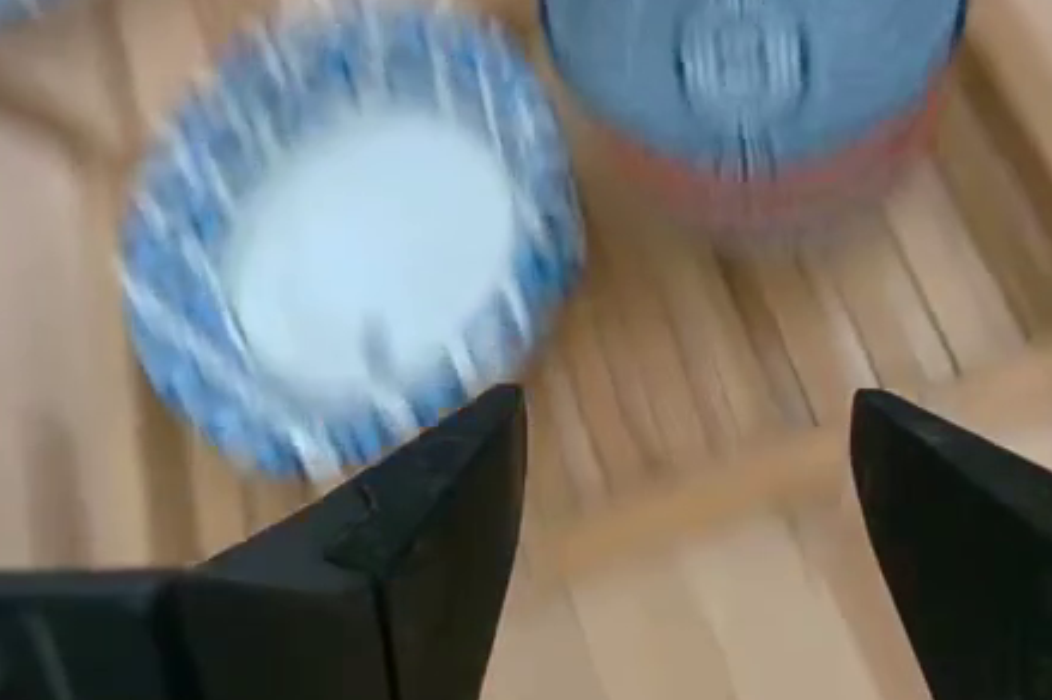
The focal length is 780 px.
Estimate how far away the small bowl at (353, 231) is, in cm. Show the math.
Physical span ≈ 17.8 cm
Edge pixels: (139, 352), (549, 103)
Span in the image = √((549 − 139)² + (352 − 103)²) = 480 px
Distance = focal length × physical span ÷ span in the image = 780 × 17.8 ÷ 480 = 28.9 cm
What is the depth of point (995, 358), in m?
0.280
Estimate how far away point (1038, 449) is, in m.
0.267
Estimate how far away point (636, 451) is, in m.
0.293
